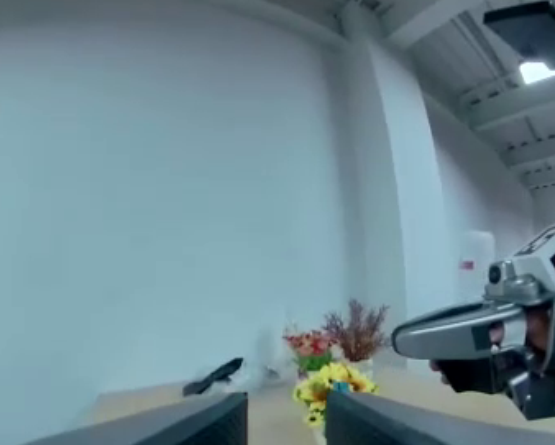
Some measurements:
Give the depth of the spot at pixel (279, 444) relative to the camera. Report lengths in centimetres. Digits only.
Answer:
42.7
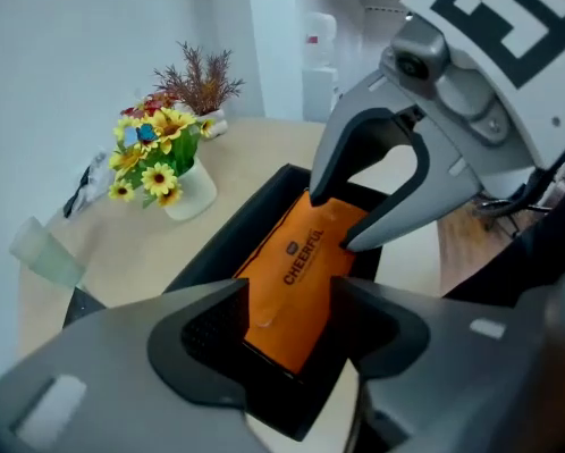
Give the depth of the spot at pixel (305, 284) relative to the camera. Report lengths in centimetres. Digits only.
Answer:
12.0
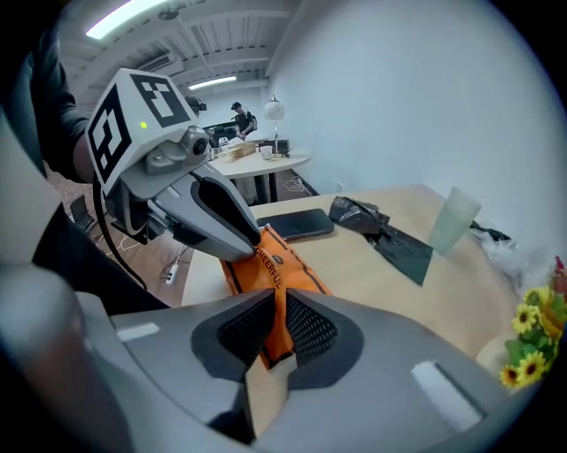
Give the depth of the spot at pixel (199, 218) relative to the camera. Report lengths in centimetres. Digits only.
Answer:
10.0
